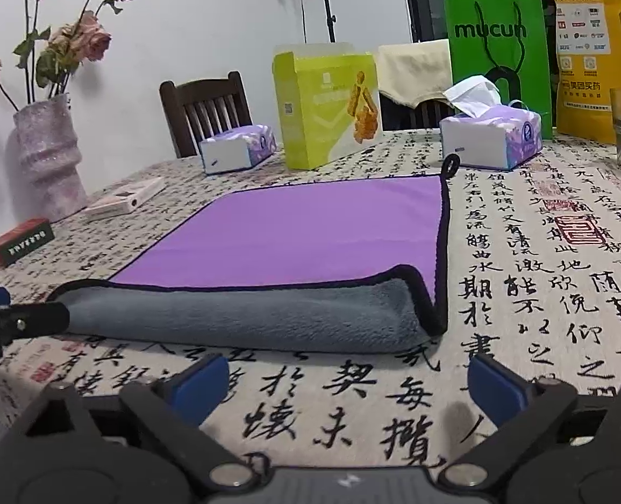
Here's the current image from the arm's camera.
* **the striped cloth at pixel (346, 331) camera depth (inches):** not in view
* **the table at pixel (592, 295) z distance from camera (inches):** 7.6
* **distant one of the spot at pixel (247, 355), the spot at pixel (140, 173):** spot at pixel (140, 173)
* **the spot at pixel (424, 371) vs the spot at pixel (601, 79) farther:** spot at pixel (601, 79)
